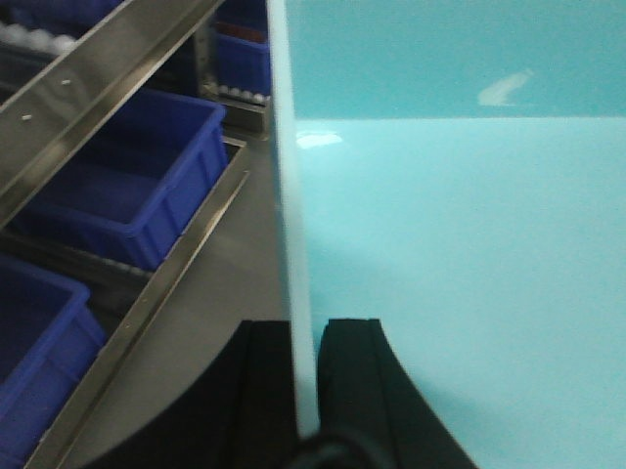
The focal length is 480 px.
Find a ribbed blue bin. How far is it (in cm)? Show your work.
Position in the image: (122, 200)
Edges: (80, 248), (216, 105)
Size in pixels = √((216 − 80)² + (248 − 105)²) = 197 px
Actual size ≈ 40.7 cm
Depth = focal length × actual size ÷ size in pixels = 480 × 40.7 ÷ 197 = 99.2 cm
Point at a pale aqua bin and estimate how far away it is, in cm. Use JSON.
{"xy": [453, 139], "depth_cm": 23.7}
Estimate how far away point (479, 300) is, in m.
0.200
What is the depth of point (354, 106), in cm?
24.0
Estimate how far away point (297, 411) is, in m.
0.082
